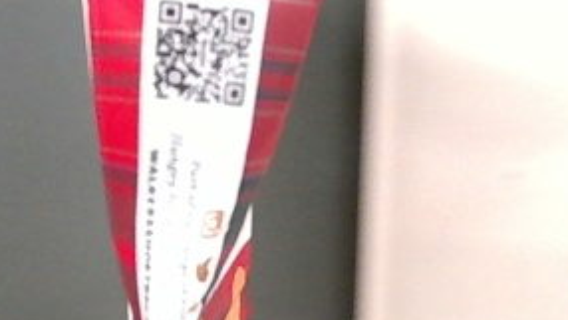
Check whether the width of the QR code is under 1 in.
[A] No [B] Yes
Answer: B
How far away does the QR code sit from the point where this was shot?
[A] 1.0 in [B] 2.1 in [C] 4.6 in [D] 10.0 in
Answer: C
